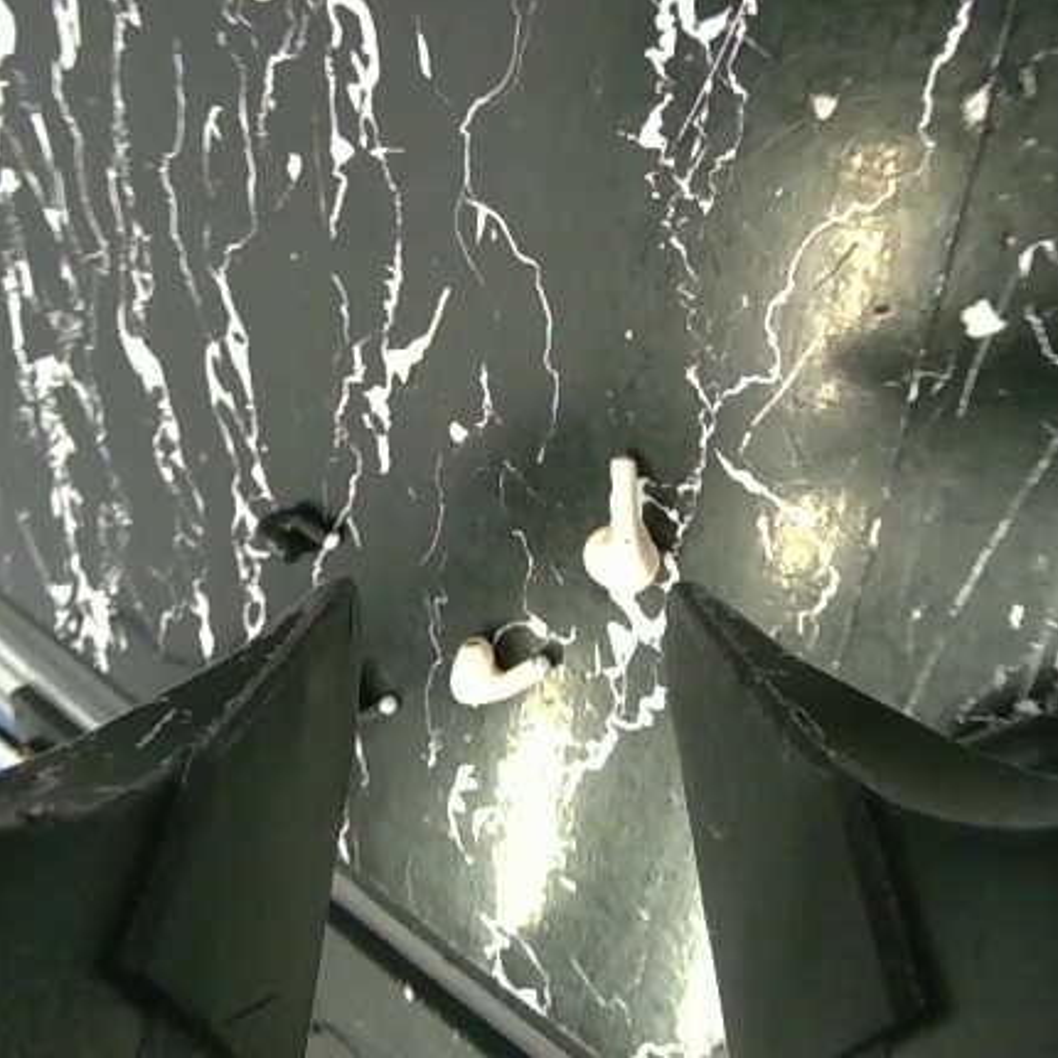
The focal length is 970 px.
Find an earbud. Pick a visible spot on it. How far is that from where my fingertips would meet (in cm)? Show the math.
Where the fingertips would meet: pixel (505, 603), depth ≈ 14.9 cm
Earbud: pixel (483, 682), depth ≈ 27.5 cm
Forward = object depth - fingertip depth = 27.5 - 14.9 = 12.6 cm
Right of the fingertips ≈ -0.8 cm
Down from the fingertips ≈ 3.9 cm
Distance = √(forward² + right² + down²) = √(12.6² + (-0.8)² + 3.9²) = 13.2 cm
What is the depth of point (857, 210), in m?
0.180
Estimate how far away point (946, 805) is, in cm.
6.5
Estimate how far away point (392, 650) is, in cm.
31.3
